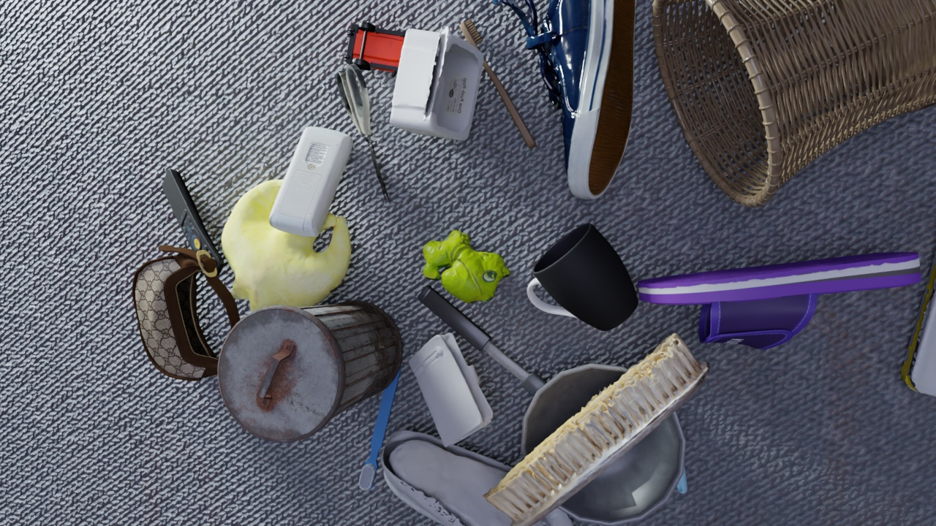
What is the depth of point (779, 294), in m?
0.65
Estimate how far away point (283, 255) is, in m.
0.77
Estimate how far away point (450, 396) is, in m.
0.76
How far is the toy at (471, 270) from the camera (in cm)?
77.8
